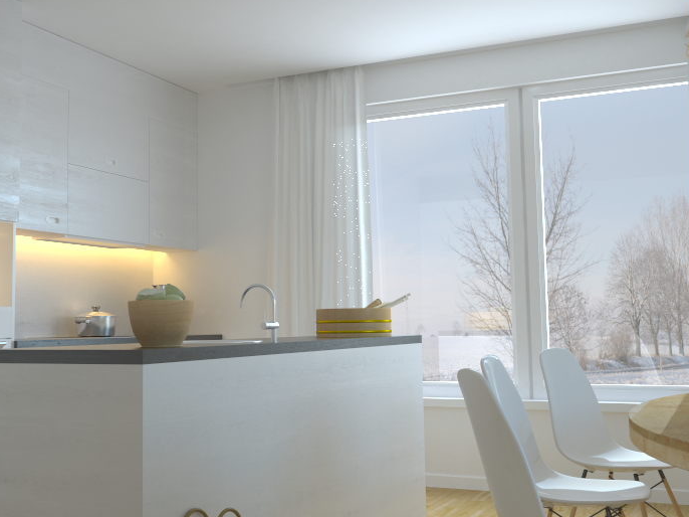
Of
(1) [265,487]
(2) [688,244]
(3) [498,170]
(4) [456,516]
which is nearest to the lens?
(1) [265,487]

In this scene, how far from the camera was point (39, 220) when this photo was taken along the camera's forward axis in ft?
15.9

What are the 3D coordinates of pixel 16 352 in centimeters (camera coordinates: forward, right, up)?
(256, -96, -28)

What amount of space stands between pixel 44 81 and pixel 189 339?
6.24 feet

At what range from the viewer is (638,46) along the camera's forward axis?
5.25m

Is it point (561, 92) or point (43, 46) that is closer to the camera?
point (43, 46)

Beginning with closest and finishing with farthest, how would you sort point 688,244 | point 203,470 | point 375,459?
point 203,470
point 375,459
point 688,244

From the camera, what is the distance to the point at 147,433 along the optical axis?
239 centimetres

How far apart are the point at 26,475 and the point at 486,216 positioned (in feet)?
12.2

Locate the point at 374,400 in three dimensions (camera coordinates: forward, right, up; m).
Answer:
(3.94, 0.13, -0.63)

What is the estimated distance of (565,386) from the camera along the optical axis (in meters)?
3.77

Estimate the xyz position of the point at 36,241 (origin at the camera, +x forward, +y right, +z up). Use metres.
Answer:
(5.38, -1.90, 0.10)

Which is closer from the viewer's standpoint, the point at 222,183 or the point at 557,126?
the point at 557,126

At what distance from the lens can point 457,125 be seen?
575cm

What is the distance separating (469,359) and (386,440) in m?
1.70

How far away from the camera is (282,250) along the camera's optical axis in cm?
601

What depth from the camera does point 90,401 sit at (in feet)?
8.02

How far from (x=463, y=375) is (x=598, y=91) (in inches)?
144

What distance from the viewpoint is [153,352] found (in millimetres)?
2428

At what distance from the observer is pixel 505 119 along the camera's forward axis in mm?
5614

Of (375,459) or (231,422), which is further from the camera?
(375,459)

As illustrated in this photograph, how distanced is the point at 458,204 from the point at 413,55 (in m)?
0.99

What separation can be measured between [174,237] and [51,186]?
125 cm
